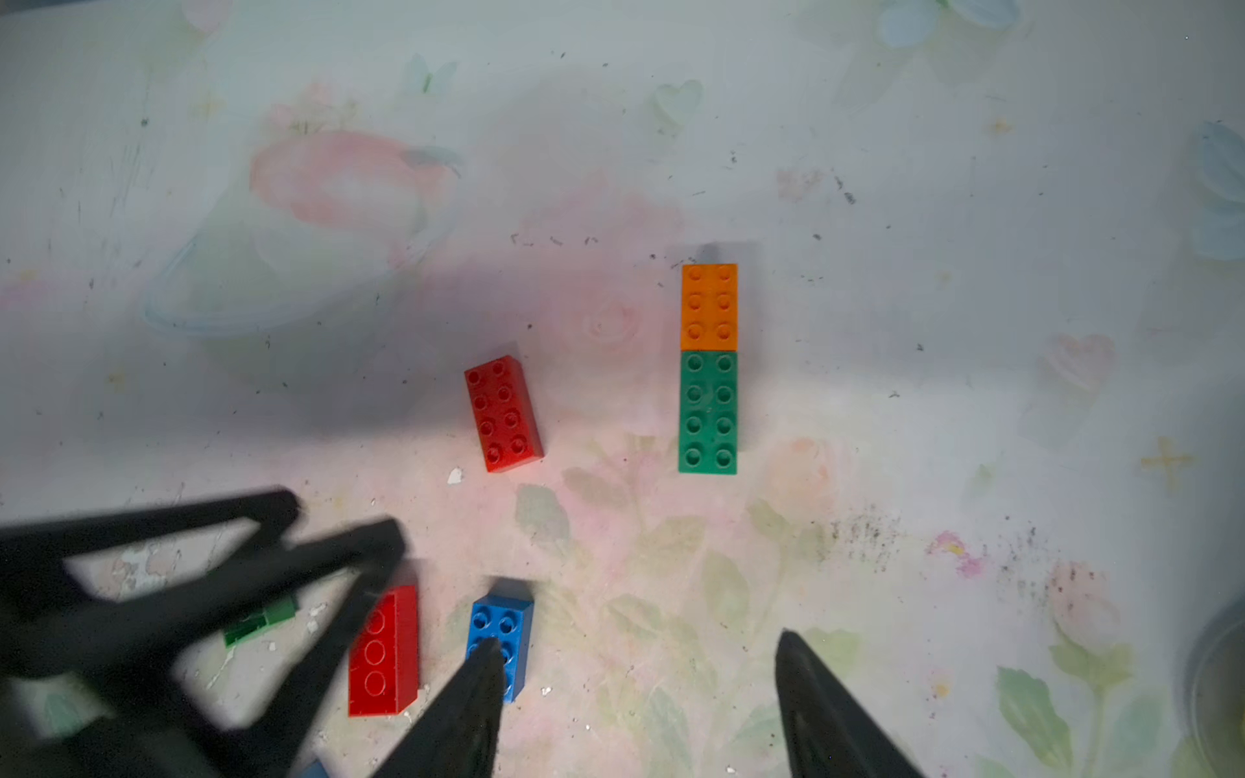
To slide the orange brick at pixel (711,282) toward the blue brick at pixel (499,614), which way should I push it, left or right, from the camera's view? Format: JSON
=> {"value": "left"}
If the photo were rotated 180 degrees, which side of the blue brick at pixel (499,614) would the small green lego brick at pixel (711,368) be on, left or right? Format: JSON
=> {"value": "left"}
